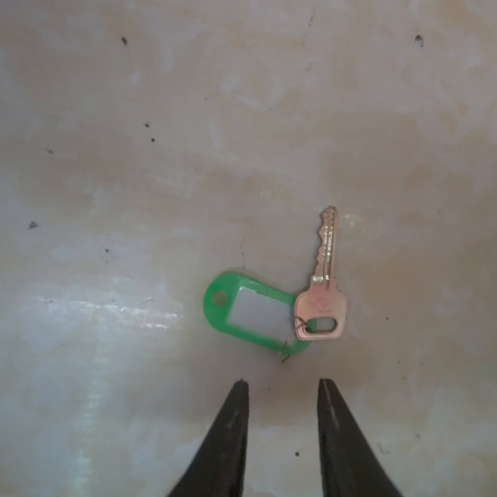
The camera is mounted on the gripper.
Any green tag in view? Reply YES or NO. YES
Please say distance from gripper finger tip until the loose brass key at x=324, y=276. around 47 millimetres
